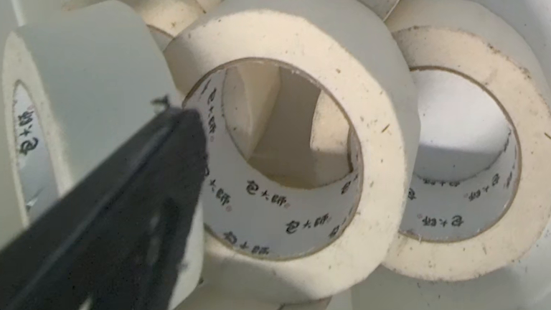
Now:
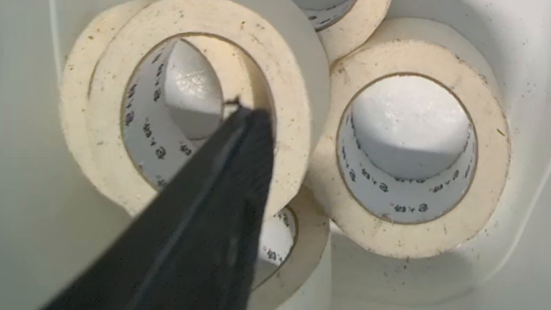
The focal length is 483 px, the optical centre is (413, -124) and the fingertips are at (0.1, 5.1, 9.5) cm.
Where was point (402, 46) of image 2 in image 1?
[420, 35]
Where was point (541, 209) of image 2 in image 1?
out of view
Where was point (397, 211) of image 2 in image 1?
[426, 225]
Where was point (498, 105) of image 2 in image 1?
[544, 104]
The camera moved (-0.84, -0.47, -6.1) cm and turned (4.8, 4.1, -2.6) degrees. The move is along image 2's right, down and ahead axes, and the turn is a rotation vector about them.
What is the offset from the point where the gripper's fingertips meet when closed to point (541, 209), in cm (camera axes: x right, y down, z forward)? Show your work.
Same point in image 1: out of view, so can't triangulate
Estimated depth ≈ 29.7 cm
Right of the camera ≈ 7.9 cm
Down from the camera ≈ 19.2 cm
From the fingertips = (right, down, depth) - fingertips = (7.9, 19.2, 29.7) - (0.1, 5.1, 9.5) = (7.8, 14.1, 20.2) cm
Between the fingers? no
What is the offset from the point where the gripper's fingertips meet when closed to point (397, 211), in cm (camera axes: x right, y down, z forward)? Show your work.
Same point in image 1: (426, 225)
Lens distortion: small
Without the rotation = (426, 225) rotated by (-4.8, -4.1, 2.6) degrees = (373, 291)
Parallax in y = 291 - 211 = 80 px
Pixels from centre = 291 - (-124) = 415 px
Depth = (focal length × move down - pixels from centre × move ahead) / parallax = (483 × (-0.47) - 415 × (-6.1)) / 80 = (-227.01 - (-2531.5)) / 80 = 2304.49 / 80 = 28.8 cm
Right of the camera ≈ -0.9 cm
Down from the camera ≈ 18.6 cm
From the fingertips = (right, down, depth) - fingertips = (-0.9, 18.6, 28.8) - (0.1, 5.1, 9.5) = (-1.0, 13.5, 19.3) cm
Between the fingers? no
